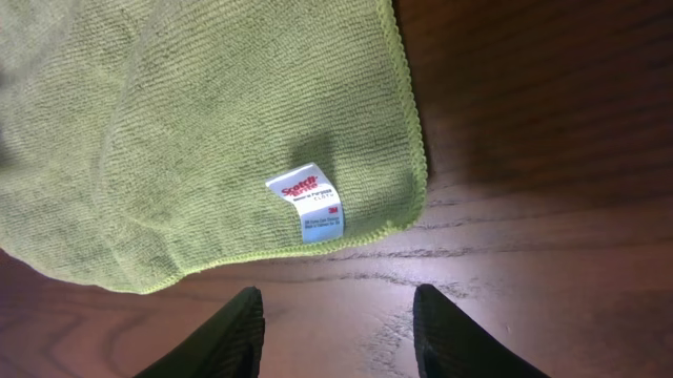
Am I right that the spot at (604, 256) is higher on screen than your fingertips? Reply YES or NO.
YES.
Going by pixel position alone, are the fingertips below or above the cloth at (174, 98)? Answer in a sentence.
In the photo, the fingertips are below the cloth at (174, 98).
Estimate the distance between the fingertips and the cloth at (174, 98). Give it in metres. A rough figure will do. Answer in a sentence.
The gap from the gripper tips to the cloth is around 0.12 m.
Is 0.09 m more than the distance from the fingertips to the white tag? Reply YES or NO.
YES
